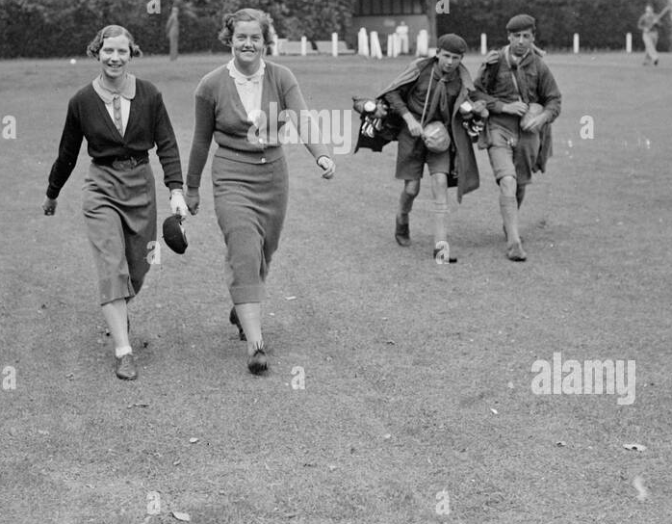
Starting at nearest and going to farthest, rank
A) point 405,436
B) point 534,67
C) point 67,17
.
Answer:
1. point 405,436
2. point 534,67
3. point 67,17

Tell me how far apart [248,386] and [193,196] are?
4.52ft

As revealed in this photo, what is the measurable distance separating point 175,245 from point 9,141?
11808mm

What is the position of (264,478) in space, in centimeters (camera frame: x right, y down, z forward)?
(-33, 98, 540)

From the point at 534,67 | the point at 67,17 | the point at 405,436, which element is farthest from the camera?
the point at 67,17

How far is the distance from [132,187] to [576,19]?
167ft

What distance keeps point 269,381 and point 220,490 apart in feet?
5.27

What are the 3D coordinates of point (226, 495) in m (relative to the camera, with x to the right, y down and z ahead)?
(-0.48, 1.02, 5.19)

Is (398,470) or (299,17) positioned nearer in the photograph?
(398,470)

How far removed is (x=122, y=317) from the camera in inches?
274

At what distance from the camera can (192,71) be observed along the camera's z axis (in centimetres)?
3120

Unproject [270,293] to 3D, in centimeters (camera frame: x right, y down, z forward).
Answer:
(-51, 24, 896)

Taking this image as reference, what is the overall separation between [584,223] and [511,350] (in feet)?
14.8

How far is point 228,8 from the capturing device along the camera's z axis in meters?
44.9

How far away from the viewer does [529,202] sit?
13.0 meters

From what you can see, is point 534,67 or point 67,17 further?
point 67,17

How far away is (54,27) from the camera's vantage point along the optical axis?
138 ft

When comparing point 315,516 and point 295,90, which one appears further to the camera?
point 295,90

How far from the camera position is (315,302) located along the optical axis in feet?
28.4

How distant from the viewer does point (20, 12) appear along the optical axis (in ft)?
137

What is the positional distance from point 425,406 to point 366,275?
3.16 meters

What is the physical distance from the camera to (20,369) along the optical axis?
6.99 metres

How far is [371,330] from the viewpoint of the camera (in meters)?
7.90
